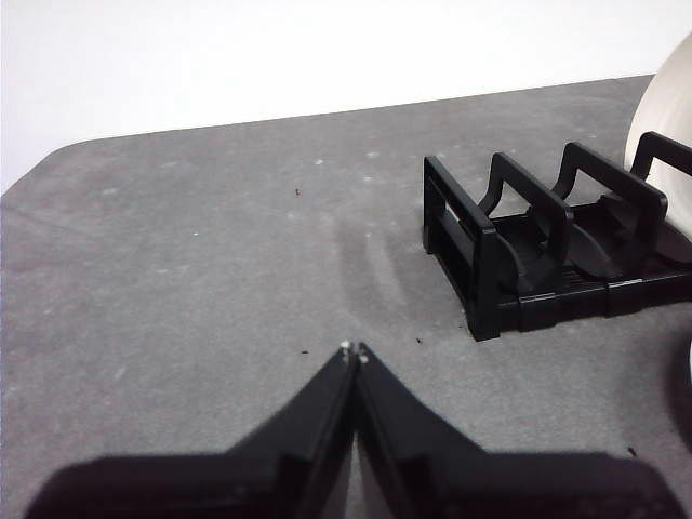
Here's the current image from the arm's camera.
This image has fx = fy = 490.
In this picture, how far from the camera is the plate rack at column 541, row 261? Answer in inches. -> 12
Tell me how far into the scene the surface at column 532, row 154 sits, measured from the camera. Answer in inches. -> 21
Please determine whether the surface at column 653, row 114 is closer to the camera than the surface at column 439, row 183. -> no
Looking at this photo, what's the depth of the surface at column 199, row 391? Answer in inches. -> 11
Camera distance of the surface at column 324, row 428? Answer in inches. -> 3
